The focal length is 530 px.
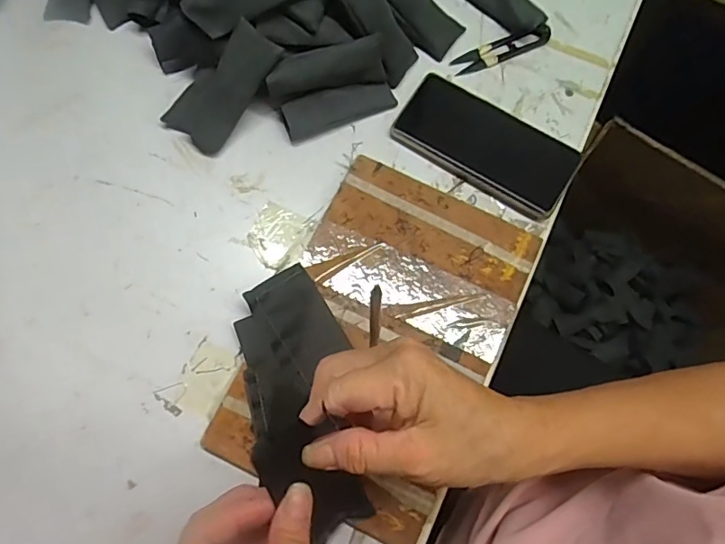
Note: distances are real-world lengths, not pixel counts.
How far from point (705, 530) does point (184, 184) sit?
0.43m

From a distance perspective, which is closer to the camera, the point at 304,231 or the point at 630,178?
the point at 304,231

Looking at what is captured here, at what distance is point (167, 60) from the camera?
484mm

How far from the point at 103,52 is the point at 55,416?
1.090 feet

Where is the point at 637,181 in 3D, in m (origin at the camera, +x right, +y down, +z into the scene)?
(0.478, -0.158, 0.920)

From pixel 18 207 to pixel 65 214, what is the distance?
0.04 meters

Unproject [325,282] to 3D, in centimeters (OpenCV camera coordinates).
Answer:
(-3.0, 0.9, 43.4)

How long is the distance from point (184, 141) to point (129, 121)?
55 mm

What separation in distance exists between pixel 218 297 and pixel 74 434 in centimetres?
15.0

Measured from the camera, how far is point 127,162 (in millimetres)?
471

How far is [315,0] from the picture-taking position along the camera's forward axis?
1.449ft

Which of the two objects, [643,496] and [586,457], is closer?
[586,457]

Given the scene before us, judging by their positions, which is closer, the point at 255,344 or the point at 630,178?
the point at 255,344

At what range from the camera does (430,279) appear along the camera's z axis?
43.6 cm

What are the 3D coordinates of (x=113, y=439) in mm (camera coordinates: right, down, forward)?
(-193, 129, 410)

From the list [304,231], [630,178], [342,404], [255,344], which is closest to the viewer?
[342,404]

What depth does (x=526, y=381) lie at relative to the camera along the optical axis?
0.59 m

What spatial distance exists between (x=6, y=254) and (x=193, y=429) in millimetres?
219

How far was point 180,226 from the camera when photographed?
457mm

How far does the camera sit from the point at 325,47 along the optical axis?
45.5 centimetres

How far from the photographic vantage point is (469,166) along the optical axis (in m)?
0.47

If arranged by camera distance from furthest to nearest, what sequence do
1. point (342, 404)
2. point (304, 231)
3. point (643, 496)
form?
point (304, 231) → point (643, 496) → point (342, 404)

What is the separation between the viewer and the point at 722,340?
3.177 ft
